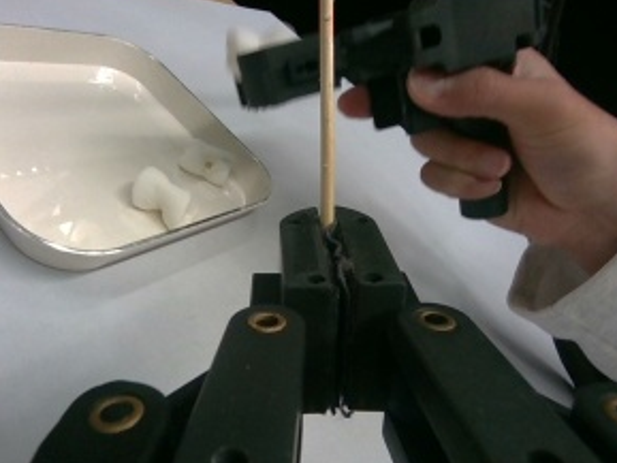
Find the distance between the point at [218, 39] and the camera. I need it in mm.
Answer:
438 mm
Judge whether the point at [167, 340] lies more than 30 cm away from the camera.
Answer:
No
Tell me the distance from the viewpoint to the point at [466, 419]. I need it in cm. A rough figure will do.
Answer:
5 cm
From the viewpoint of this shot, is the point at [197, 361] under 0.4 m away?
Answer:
Yes
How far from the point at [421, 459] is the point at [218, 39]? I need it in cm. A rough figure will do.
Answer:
44 cm
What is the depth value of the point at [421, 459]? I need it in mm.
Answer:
69 mm
